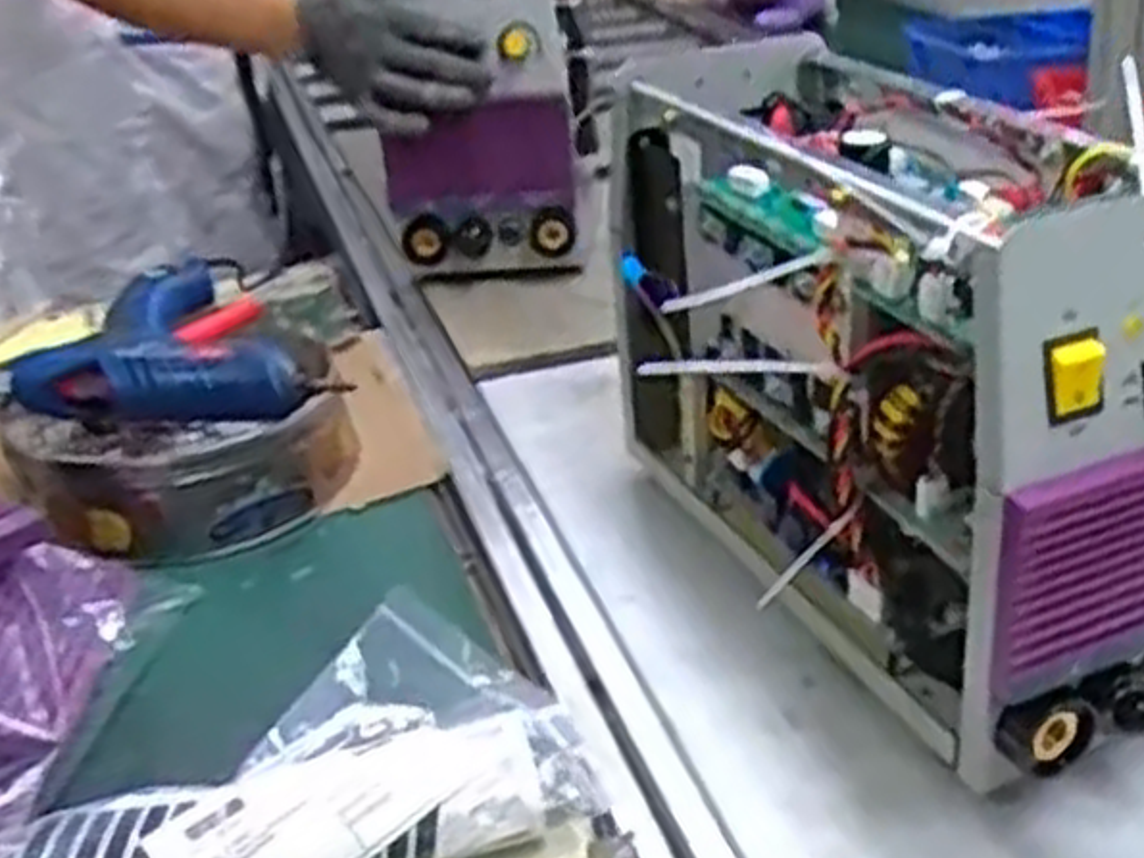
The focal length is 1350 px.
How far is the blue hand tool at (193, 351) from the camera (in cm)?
76.6
